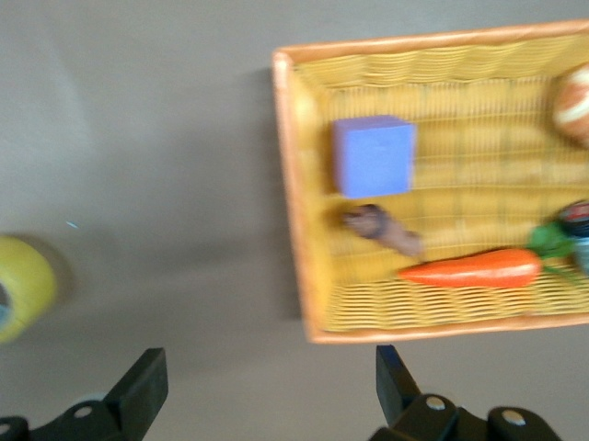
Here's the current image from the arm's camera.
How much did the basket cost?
The photo doesn't show what the basket cost, so I can't tell.

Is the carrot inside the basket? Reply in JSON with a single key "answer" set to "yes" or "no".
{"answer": "yes"}

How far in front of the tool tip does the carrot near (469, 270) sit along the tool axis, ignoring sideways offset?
~22.0 cm

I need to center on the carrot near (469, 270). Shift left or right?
right

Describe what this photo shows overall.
A woven yellow basket with an orange-brown rim sits on a plain grey surface, holding several small items, including a toy-like carrot and a blue-purple block. A roll of yellow tape lies to the left, outside the basket. Two black gripper fingers reach in from the bottom edge, and the picture is slightly blurry.

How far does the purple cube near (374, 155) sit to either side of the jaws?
8.0 cm right

